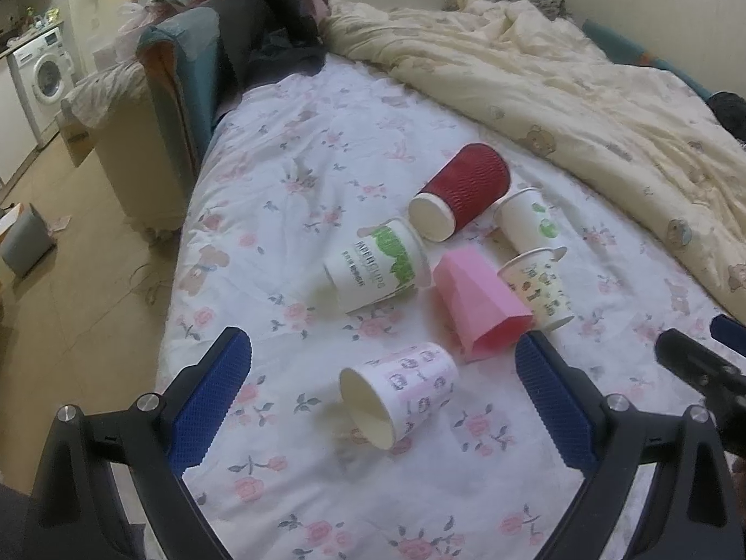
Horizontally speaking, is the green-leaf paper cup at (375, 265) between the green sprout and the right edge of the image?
no
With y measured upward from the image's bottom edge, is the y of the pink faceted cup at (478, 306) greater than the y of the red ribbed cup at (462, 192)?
no
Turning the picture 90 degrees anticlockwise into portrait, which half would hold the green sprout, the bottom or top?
top
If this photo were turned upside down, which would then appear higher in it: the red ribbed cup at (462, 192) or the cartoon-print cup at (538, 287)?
the cartoon-print cup
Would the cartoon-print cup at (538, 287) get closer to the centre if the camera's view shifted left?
no
